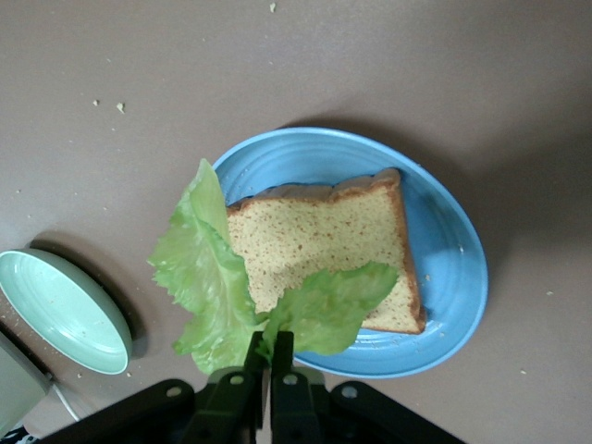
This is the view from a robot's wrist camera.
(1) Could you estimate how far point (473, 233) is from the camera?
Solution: That's 18.1 cm.
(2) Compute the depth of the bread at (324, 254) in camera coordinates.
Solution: 22.5 cm or so.
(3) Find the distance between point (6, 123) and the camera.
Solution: 33.0 cm, roughly.
